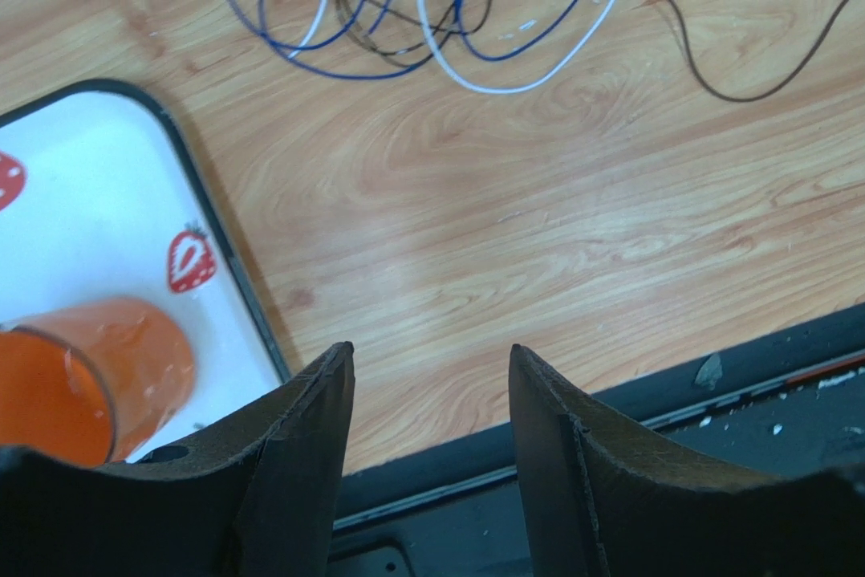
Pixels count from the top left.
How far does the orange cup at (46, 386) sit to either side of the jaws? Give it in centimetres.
left by 21.9cm
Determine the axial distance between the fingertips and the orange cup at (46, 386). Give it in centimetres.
about 6.4cm
